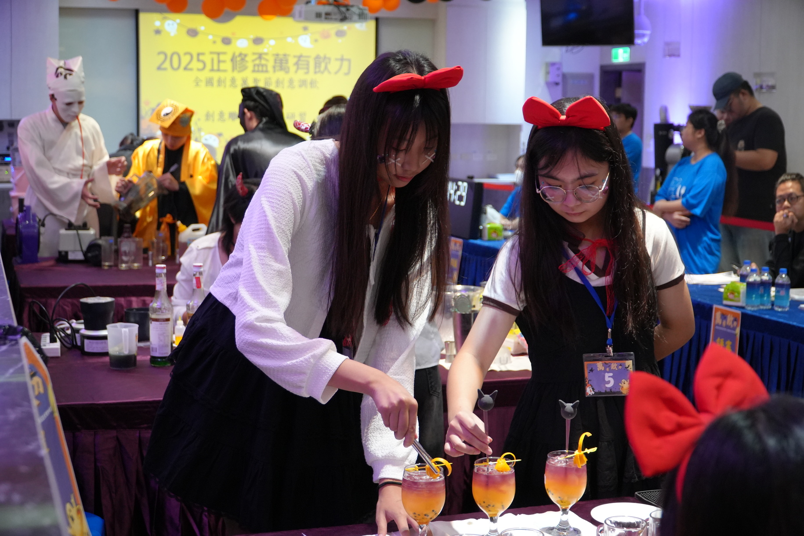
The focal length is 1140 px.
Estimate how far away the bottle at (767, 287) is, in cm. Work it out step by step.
Endpoints: (766, 266), (765, 309)
Real span ≈ 18.1 cm
Apparent span = √((766 - 765)² + (309 - 266)²) = 43 px
Depth = focal length · real span / apparent span = 1140 · 18.1 / 43 = 479.9 cm
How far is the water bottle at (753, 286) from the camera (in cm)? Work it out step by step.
Endpoints: (754, 264), (752, 310)
Real span ≈ 19.1 cm
Apparent span = √((754 - 752)² + (310 - 264)²) = 46 px
Depth = focal length · real span / apparent span = 1140 · 19.1 / 46 = 473.3 cm
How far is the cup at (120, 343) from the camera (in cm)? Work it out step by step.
Endpoints: (122, 322), (122, 368)
Real span ≈ 13.6 cm
Apparent span = 368 - 322 = 46 px
Depth = focal length · real span / apparent span = 1140 · 13.6 / 46 = 337.0 cm
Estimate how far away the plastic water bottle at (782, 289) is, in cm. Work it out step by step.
Endpoints: (783, 267), (781, 311)
Real span ≈ 18.1 cm
Apparent span = √((783 - 781)² + (311 - 267)²) = 44 px
Depth = focal length · real span / apparent span = 1140 · 18.1 / 44 = 469.0 cm
